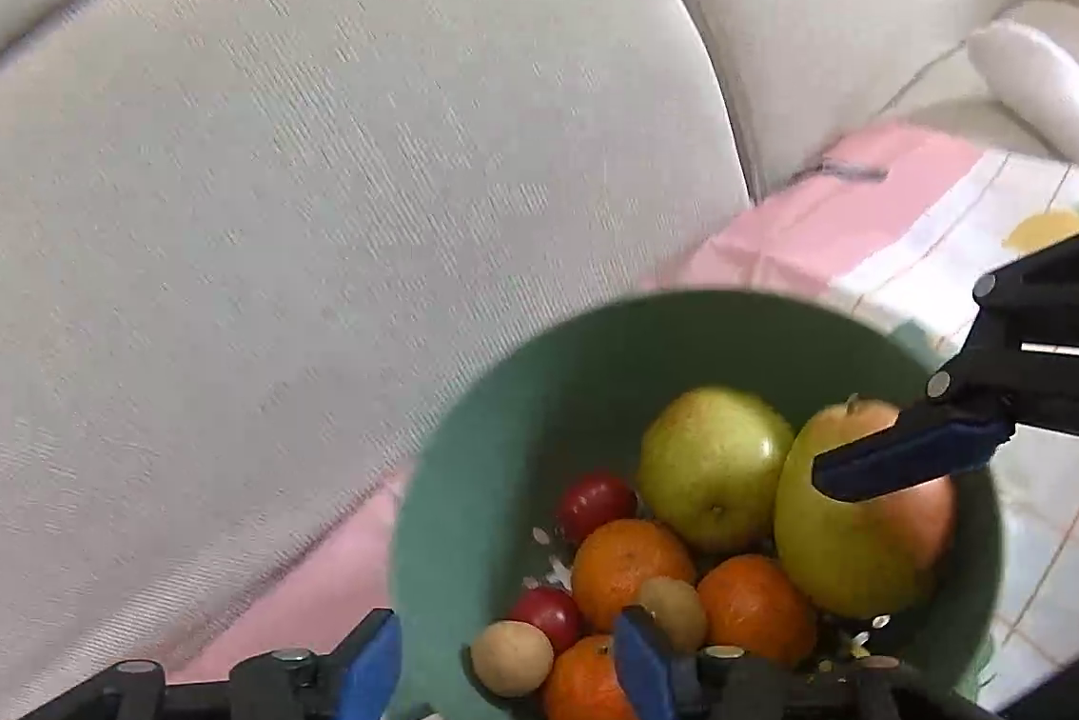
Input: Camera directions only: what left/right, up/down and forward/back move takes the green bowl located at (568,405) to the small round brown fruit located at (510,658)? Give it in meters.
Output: 0.024 to the left; 0.082 down; 0.070 back
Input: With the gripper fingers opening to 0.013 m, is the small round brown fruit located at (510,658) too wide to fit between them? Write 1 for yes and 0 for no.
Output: 1
